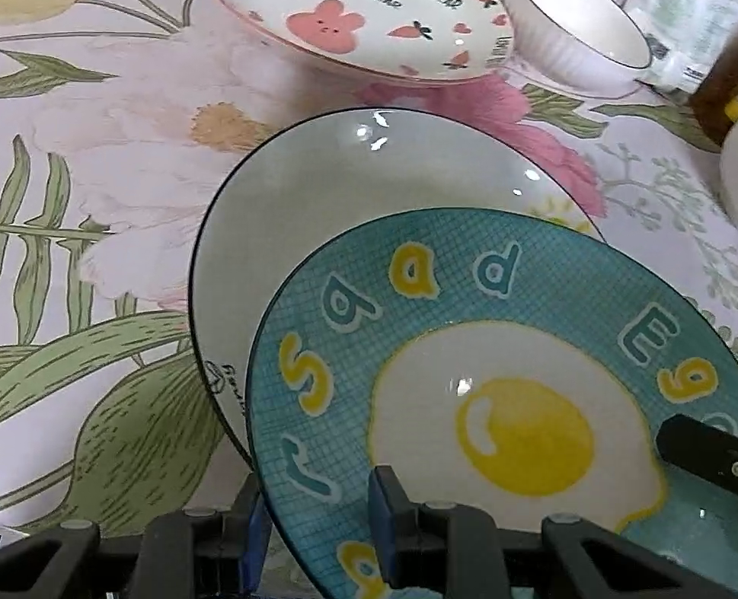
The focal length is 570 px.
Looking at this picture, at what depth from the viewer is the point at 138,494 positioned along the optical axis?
18.1 cm

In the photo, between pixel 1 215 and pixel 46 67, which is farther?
pixel 46 67

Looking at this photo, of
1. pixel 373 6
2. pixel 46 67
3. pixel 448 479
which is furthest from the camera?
pixel 373 6

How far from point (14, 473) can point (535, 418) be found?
0.19 meters

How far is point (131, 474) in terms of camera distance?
0.601 feet

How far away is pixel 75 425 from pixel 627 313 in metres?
0.22

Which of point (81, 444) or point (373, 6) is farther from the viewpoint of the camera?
point (373, 6)

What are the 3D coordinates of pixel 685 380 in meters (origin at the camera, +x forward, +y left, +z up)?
(0.203, -0.129, -0.030)

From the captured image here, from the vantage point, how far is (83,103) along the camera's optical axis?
24.5 cm

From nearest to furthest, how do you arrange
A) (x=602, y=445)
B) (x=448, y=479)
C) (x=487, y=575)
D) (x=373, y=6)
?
(x=487, y=575) → (x=448, y=479) → (x=602, y=445) → (x=373, y=6)

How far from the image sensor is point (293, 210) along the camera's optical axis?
0.22 m

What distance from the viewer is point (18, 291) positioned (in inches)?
7.73

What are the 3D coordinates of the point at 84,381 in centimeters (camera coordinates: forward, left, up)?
(19.2, 10.6, -2.9)

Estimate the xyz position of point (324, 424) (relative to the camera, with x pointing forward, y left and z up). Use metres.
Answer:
(0.169, 0.013, -0.038)

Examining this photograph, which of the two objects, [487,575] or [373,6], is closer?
[487,575]

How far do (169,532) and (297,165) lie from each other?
17.0cm

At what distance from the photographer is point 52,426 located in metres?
0.18

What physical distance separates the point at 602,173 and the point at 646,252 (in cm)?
6.0

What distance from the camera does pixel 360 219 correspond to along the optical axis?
244mm

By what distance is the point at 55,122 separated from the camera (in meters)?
0.23

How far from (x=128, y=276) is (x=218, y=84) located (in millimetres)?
122

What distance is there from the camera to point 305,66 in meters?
0.30

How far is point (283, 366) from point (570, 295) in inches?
4.96
